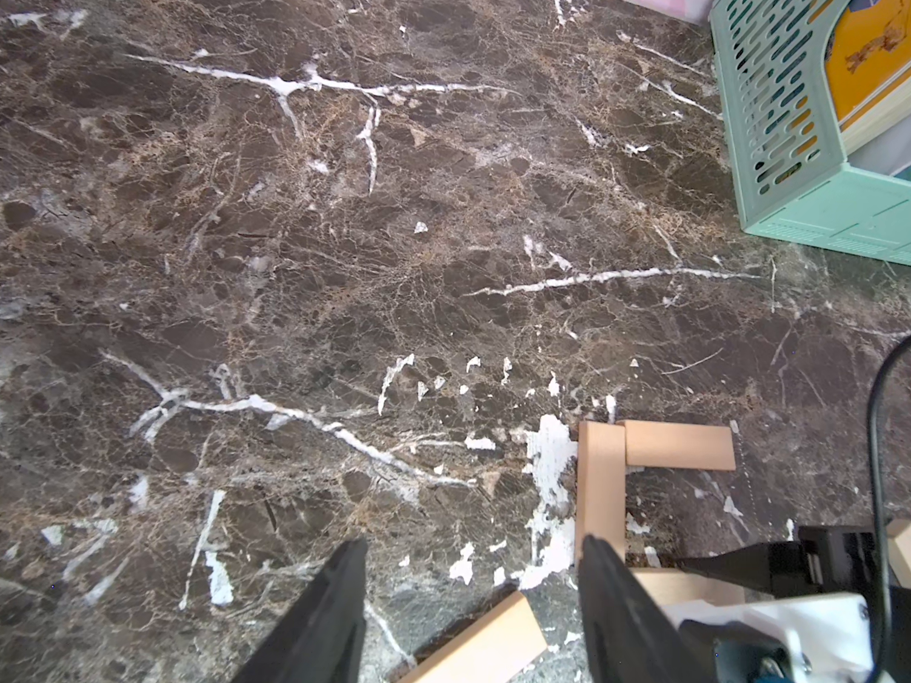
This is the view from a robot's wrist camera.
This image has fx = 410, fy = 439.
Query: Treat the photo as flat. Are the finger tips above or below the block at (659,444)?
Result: The finger tips appear below the block at (659,444) in the photo.
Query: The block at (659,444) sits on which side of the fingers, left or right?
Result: Right, as far as I can tell.
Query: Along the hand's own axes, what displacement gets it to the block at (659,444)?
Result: It's 13.0 cm right, 10.8 cm down and 16.0 cm forward in the gripper's frame.
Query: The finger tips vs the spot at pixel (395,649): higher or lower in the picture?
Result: In the picture, the finger tips appear higher than the spot at pixel (395,649).
